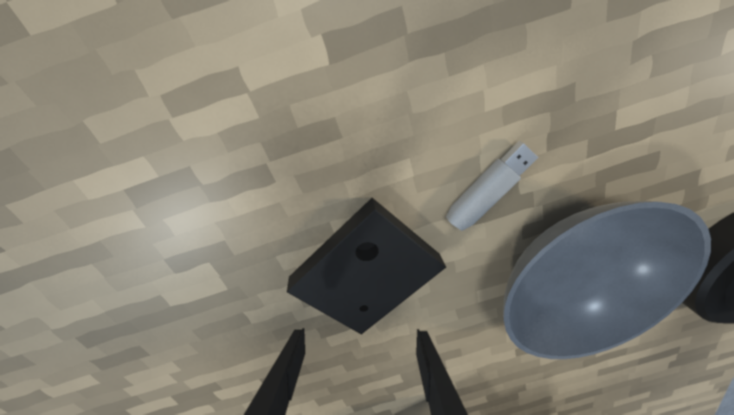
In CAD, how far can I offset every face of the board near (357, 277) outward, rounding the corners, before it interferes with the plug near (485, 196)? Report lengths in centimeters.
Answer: 2
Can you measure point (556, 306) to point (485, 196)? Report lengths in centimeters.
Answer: 11
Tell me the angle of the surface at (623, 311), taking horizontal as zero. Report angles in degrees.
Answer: 55
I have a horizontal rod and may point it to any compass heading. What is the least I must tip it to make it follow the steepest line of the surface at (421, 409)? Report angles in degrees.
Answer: 90
